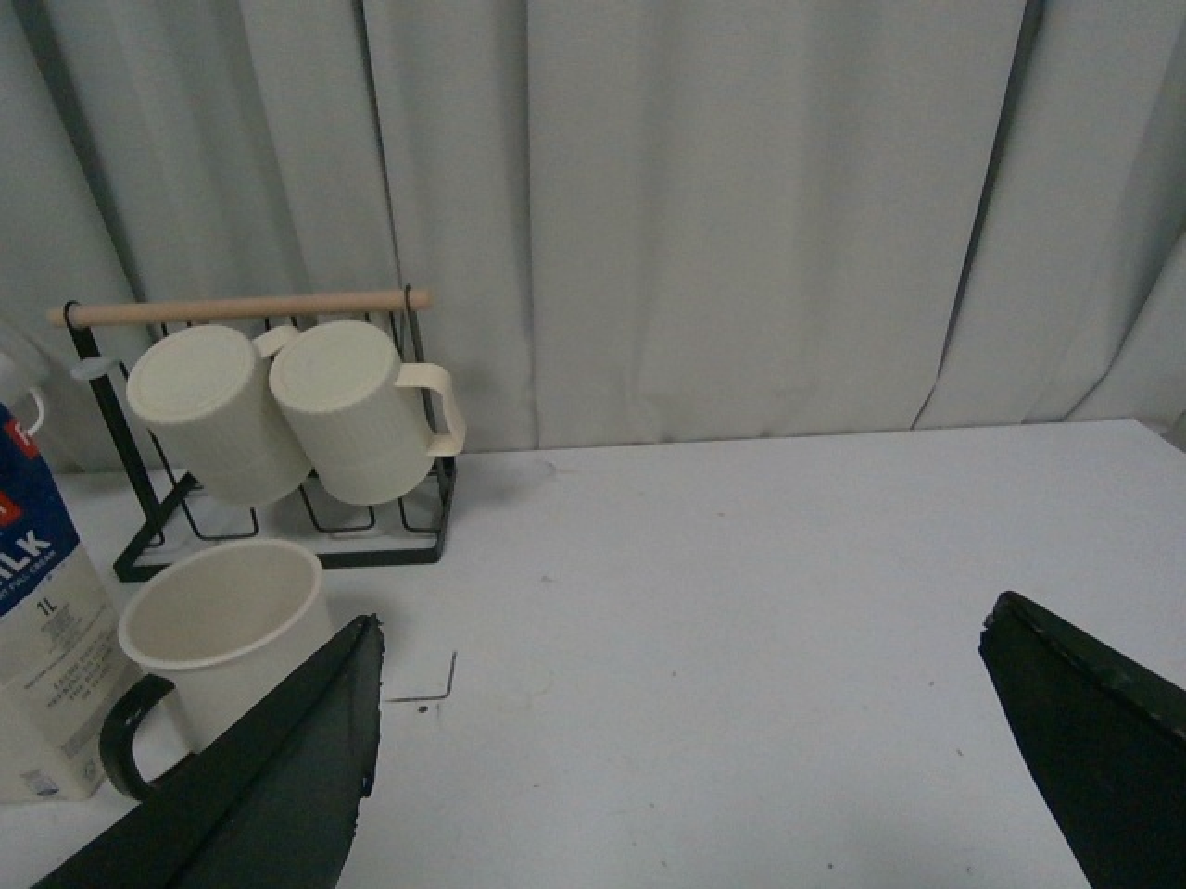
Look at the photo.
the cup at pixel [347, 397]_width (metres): 0.094
